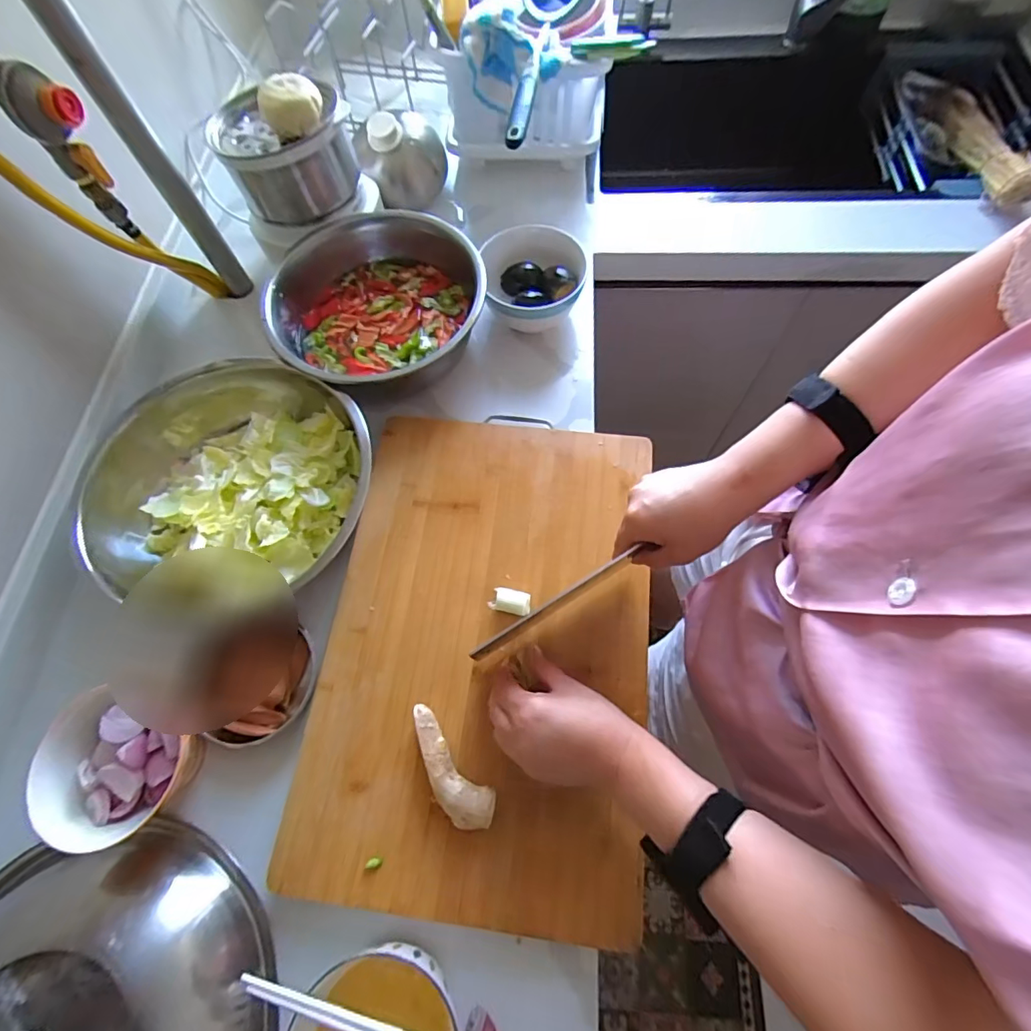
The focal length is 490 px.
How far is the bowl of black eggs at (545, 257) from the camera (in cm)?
63.6
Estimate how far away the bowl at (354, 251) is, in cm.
60.8
